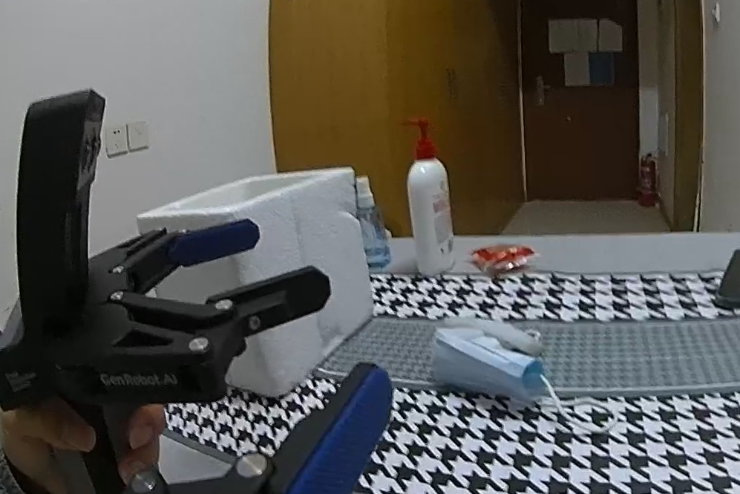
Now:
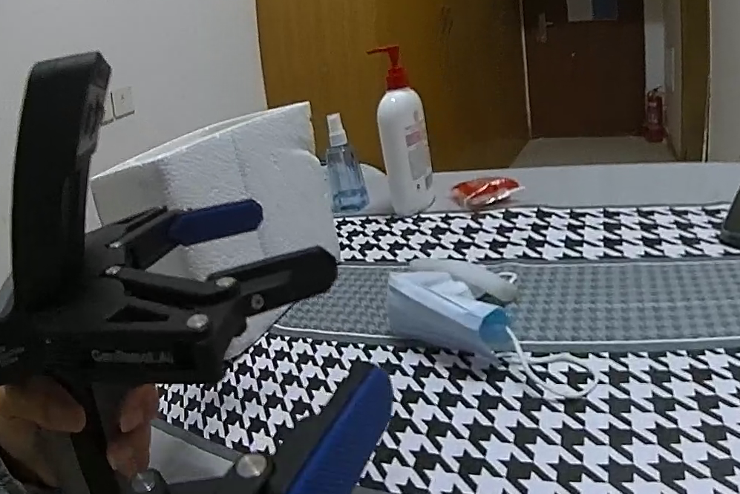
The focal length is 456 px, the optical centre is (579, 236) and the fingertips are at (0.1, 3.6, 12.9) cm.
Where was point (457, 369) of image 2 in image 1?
[496, 410]
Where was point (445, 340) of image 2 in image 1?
[485, 386]
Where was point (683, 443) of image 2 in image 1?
[689, 465]
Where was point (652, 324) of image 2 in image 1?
[659, 374]
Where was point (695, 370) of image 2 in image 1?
[696, 410]
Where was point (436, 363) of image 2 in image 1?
[477, 405]
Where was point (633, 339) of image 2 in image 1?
[644, 386]
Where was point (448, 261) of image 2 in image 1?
[477, 319]
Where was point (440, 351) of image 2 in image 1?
[479, 396]
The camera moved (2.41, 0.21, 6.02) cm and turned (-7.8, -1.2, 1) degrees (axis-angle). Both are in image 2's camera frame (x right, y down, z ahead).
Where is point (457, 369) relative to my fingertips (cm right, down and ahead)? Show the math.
In image 1: (496, 410)
Lens distortion: small
Without the rotation = (496, 410) rotated by (7.8, 1.2, -1) degrees = (511, 343)
Disparity in x = 511 - 457 = 54 px
Pixels from centre = 511 - 579 = -68 px
Depth = (focal length * move right - pixels from centre * move ahead) / disparity = (456 * 2.41 - (-68) * 6.02) / 54 = (1098.96 - (-409.36)) / 54 = 1508.32 / 54 = 27.9 cm
Right of the camera ~ -7.9 cm
Down from the camera ~ 8.6 cm
Offset = (right, down, depth) - fingertips = (-7.9, 8.6, 27.9) - (0.1, 3.6, 12.9) = (-8.0, 5.0, 15.0) cm
Between the fingers? no
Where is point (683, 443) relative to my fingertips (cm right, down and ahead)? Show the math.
In image 1: (689, 465)
Lens distortion: too large to triangulate
Estimated depth ~ 20.9 cm
Right of the camera ~ 5.3 cm
Down from the camera ~ 10.4 cm
Offset = (right, down, depth) - fingertips = (5.3, 10.4, 20.9) - (0.1, 3.6, 12.9) = (5.2, 6.8, 8.0) cm
Between the fingers? no
